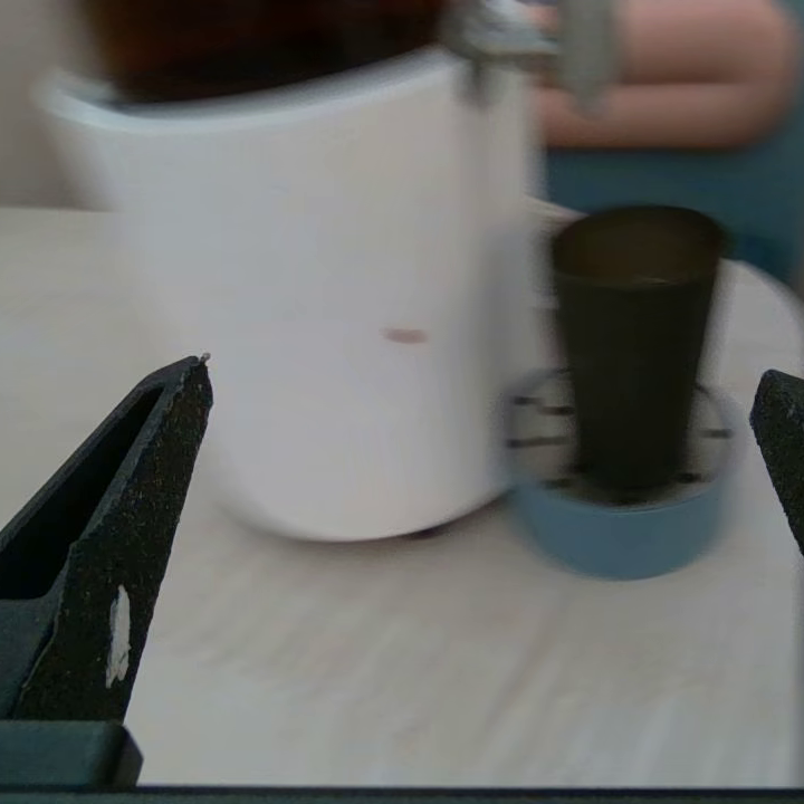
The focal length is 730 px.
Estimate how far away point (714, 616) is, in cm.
35.2
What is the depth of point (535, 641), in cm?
35.7
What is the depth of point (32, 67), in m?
1.152
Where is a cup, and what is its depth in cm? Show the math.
Position in the image: (634, 252)
Opposite edges: (591, 480), (647, 206)
Size in the image = sqrt((647 - 591)^2 + (480 - 206)^2) = 280 px
True size ≈ 13.5 cm
Distance from the camera = focal length * true size / size in the image = 730 * 13.5 / 280 = 35.2 cm
